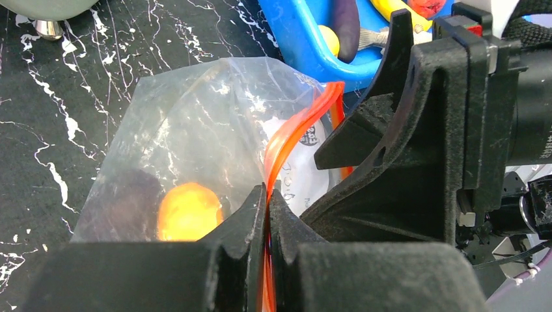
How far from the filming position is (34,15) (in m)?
0.29

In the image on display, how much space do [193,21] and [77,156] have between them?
242 mm

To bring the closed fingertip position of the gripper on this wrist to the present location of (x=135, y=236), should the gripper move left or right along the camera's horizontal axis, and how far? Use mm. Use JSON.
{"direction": "left", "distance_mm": 153}

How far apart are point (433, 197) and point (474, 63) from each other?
2.32 inches

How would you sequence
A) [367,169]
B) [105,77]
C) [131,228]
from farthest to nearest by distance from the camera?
1. [105,77]
2. [131,228]
3. [367,169]

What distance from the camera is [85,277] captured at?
3.1cm

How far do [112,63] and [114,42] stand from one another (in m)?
0.03

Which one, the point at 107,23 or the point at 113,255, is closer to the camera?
the point at 113,255

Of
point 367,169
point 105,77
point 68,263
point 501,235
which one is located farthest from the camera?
point 501,235

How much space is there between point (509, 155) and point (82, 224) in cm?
36.2

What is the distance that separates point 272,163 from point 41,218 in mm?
292

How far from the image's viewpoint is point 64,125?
0.32 meters

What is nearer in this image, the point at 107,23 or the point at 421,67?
the point at 421,67

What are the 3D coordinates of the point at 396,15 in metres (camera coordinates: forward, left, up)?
(0.164, -0.074, 0.084)

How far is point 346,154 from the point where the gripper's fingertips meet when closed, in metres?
0.09

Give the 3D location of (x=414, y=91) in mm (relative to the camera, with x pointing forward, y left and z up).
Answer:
(89, -46, 21)

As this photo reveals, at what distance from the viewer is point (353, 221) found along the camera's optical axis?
0.14 m

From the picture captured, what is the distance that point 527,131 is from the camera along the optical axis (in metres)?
0.11

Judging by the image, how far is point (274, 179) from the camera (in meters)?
0.13

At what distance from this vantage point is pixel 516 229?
0.41 meters

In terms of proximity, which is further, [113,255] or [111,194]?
[111,194]

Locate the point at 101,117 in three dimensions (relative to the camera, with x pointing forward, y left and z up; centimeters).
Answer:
(33.6, 20.3, 4.9)

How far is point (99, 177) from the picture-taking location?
31.7 cm

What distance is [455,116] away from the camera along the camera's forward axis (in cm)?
8.7

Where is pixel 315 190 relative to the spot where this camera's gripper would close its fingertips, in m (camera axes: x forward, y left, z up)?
(0.096, -0.041, -0.009)

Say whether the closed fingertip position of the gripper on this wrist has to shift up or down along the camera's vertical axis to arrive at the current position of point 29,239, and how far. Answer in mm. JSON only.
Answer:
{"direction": "down", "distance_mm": 64}

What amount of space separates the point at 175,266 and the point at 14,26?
18.07 inches
